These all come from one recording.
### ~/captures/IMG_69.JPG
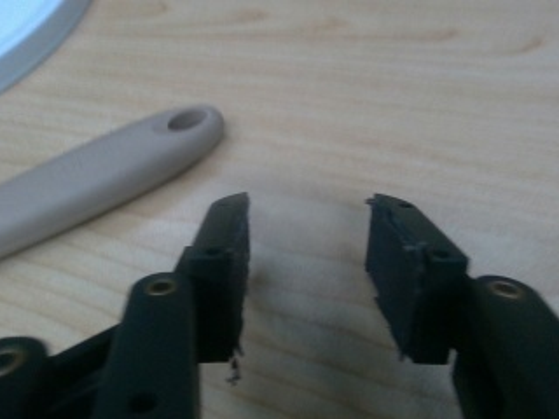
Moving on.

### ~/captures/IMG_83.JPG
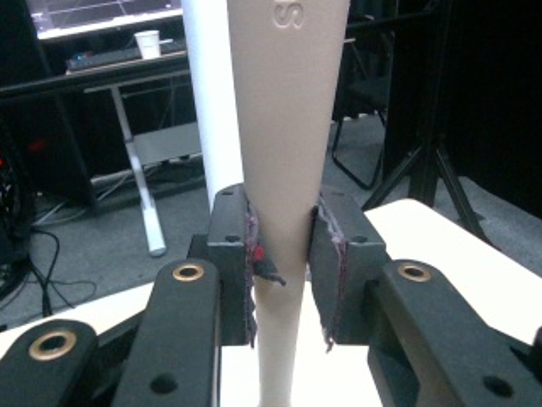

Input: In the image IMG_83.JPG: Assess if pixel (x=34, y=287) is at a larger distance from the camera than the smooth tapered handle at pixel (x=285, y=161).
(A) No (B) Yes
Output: (B)
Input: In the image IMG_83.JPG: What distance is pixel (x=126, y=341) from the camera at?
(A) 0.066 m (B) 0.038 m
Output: (A)
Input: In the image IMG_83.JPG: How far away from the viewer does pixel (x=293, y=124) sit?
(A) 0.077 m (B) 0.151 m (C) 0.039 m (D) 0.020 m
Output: (A)
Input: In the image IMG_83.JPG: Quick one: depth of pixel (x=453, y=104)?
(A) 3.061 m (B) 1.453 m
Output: (B)
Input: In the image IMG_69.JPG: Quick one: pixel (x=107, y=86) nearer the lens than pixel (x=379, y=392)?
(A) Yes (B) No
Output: (B)
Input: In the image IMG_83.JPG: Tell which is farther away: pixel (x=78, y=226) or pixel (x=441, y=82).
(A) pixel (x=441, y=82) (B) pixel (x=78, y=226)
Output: (B)
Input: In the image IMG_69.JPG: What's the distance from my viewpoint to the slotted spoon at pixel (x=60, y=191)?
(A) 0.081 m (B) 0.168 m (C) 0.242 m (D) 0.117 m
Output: (D)
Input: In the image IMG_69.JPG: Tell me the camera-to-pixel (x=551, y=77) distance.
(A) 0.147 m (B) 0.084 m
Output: (A)
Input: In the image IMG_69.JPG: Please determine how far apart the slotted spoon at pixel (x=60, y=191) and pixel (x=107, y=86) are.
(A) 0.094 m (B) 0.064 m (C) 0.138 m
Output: (B)
